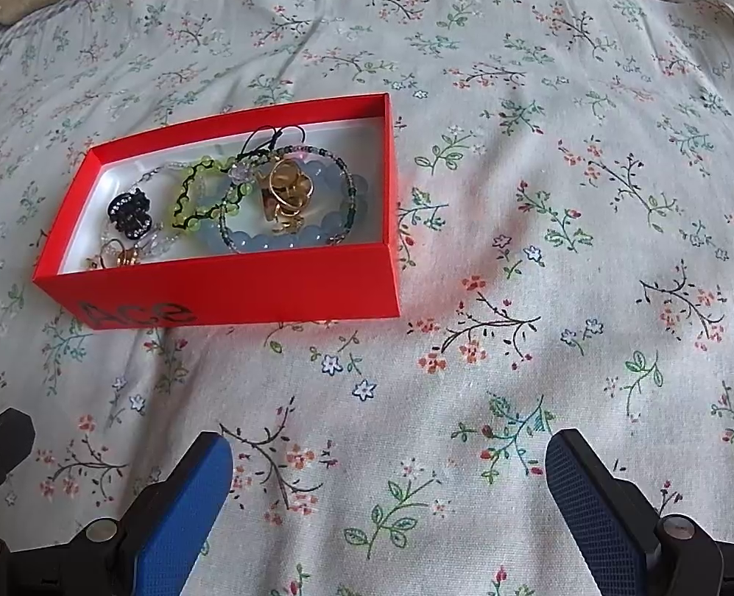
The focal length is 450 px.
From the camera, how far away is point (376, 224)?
0.594 feet

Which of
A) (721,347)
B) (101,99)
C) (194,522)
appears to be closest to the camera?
(194,522)

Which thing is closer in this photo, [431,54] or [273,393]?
[273,393]

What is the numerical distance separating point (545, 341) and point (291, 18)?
0.371 metres

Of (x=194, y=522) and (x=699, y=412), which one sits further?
(x=699, y=412)

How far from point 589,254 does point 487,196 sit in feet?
0.209

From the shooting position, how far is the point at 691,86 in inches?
11.58

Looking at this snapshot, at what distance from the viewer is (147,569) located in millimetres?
61

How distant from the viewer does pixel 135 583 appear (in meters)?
0.057

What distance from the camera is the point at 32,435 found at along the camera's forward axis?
0.126 metres

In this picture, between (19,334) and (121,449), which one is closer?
(121,449)

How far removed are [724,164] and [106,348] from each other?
0.411m

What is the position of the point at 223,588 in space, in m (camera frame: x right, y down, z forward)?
(-0.060, 0.117, 0.151)

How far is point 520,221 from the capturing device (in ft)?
0.739

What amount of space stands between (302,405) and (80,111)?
1.185 feet

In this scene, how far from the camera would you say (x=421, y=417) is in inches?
7.30

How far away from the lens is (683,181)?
23.3cm

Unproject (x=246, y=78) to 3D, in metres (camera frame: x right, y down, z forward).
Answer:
(-0.094, -0.169, 0.312)

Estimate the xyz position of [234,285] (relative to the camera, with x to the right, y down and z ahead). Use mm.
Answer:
(-55, -5, 183)

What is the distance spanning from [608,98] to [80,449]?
397 mm

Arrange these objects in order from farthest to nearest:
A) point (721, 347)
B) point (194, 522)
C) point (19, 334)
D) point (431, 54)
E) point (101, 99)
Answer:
point (101, 99)
point (431, 54)
point (19, 334)
point (721, 347)
point (194, 522)

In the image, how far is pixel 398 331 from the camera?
20.1 centimetres

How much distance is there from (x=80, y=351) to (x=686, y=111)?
447 millimetres
